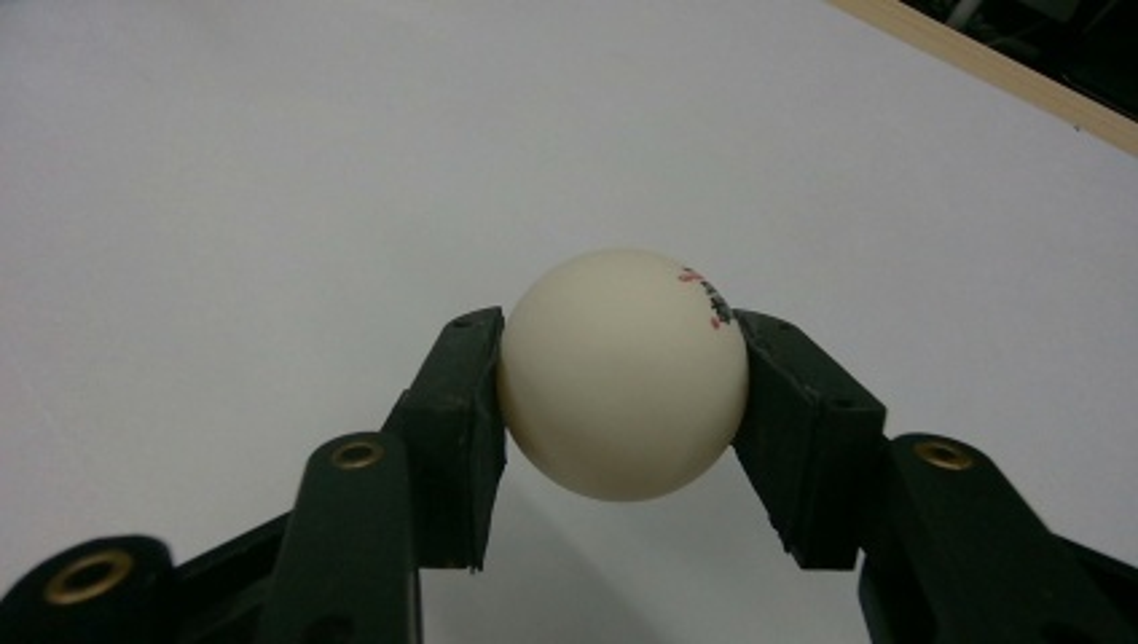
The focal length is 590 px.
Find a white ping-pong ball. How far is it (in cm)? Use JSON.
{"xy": [621, 366], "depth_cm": 7.4}
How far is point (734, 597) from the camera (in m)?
0.14
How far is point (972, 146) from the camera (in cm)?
25.4
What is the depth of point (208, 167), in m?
0.20
